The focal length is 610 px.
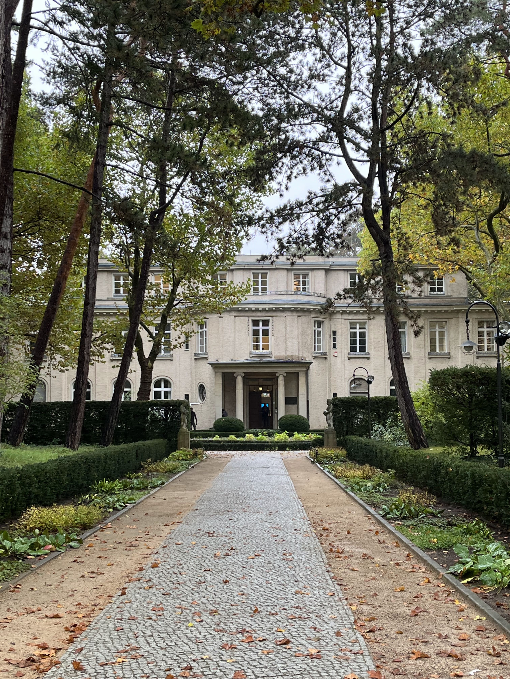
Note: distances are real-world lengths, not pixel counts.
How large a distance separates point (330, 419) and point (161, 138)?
14.0 meters

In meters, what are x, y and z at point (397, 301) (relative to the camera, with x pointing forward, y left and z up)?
(14.51, -3.37, 0.90)

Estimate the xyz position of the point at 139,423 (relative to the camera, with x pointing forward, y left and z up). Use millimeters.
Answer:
(21031, 3949, -2880)

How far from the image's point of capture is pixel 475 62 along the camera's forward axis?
15672 millimetres

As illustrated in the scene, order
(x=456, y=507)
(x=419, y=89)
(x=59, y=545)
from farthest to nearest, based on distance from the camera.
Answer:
(x=419, y=89) > (x=456, y=507) > (x=59, y=545)

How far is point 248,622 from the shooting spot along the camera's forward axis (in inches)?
199

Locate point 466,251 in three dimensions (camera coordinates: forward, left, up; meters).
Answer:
(25.70, -8.87, 3.68)

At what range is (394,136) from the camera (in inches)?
596

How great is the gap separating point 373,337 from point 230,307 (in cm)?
978

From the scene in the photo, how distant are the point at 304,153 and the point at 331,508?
8.38 metres

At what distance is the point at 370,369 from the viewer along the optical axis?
125ft

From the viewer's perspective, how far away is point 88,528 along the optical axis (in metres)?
9.28

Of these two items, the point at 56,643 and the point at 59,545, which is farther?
the point at 59,545

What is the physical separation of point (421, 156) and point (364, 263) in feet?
59.0

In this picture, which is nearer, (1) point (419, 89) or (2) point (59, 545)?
(2) point (59, 545)

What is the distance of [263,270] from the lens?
128 feet

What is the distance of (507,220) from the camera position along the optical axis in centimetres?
2139

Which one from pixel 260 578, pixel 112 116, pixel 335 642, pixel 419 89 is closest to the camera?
pixel 335 642

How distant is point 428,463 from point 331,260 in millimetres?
28560

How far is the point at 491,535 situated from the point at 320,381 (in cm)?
3009

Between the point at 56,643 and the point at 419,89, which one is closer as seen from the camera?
the point at 56,643

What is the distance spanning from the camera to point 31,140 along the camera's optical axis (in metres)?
20.0

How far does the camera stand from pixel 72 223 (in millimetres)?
19375
